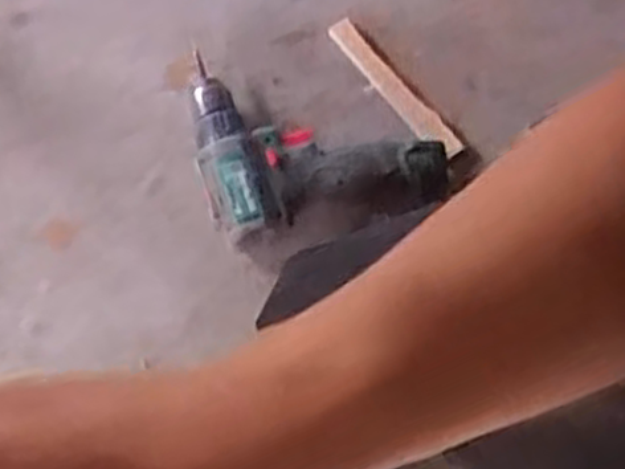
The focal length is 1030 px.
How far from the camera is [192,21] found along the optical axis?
95.9 cm

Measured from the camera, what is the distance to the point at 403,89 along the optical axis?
36.59 inches

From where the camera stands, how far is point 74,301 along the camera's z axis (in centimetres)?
88.3

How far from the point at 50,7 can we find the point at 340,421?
0.77m

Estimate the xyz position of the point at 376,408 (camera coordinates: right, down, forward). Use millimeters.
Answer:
(18, 50, 295)

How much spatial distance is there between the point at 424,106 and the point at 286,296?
269 mm

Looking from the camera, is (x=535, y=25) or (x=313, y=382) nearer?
(x=313, y=382)

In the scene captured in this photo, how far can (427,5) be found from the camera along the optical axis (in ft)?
3.15

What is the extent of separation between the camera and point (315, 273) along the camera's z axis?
2.469 feet

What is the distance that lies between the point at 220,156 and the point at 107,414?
23.22 inches

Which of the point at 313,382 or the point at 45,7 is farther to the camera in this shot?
the point at 45,7

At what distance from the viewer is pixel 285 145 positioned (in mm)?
873

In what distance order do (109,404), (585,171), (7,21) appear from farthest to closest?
(7,21) > (585,171) > (109,404)

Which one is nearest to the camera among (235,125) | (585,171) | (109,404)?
(109,404)

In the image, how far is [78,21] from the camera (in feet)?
3.17

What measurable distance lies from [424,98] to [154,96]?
243 mm

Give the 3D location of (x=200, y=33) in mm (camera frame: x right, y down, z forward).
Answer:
(-104, -186, 954)

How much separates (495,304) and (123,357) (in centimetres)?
58.4

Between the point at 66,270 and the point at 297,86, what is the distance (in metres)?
0.27

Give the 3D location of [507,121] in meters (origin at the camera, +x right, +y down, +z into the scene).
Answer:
(0.170, -0.099, 0.912)

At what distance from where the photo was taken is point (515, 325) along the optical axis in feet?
1.05

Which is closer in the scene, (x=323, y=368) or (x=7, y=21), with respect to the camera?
(x=323, y=368)

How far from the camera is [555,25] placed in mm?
942
